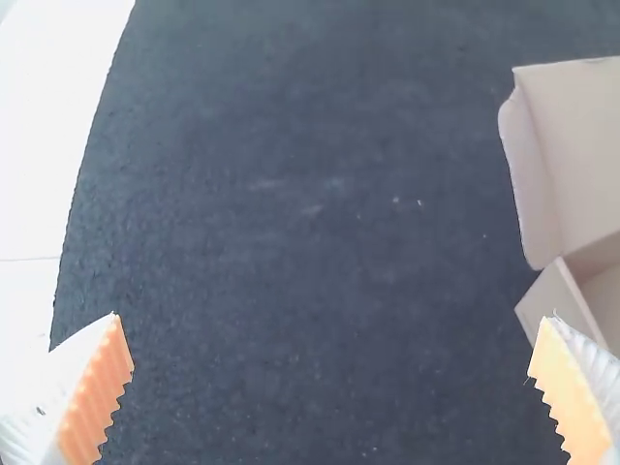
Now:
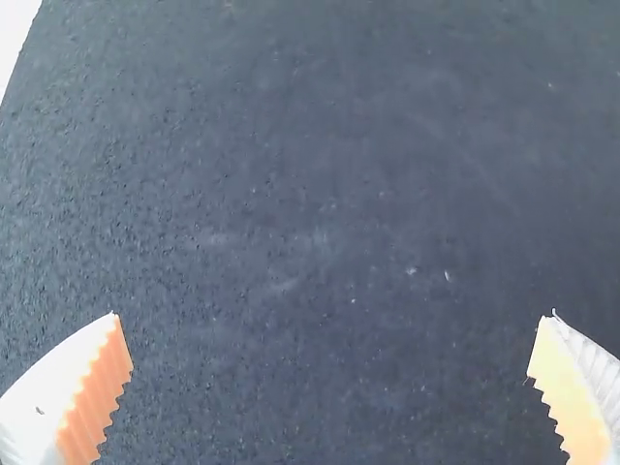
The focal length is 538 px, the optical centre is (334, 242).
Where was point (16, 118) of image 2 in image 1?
[114, 116]
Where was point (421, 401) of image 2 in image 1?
[407, 277]
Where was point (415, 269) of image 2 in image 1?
[398, 199]
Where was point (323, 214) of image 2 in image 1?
[337, 169]
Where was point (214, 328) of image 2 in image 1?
[268, 235]
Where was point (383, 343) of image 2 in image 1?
[379, 241]
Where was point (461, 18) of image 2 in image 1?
[428, 50]
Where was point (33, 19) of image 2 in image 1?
[115, 51]
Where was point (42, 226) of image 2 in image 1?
[142, 181]
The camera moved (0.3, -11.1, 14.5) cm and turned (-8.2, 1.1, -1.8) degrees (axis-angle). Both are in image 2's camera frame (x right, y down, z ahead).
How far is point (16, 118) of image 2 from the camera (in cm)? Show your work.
Same point in image 1: (114, 116)
Lens distortion: too large to triangulate
Depth ≈ 30.7 cm
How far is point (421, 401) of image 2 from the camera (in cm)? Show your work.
Same point in image 1: (407, 277)
Lens distortion: too large to triangulate
Depth ≈ 26.1 cm
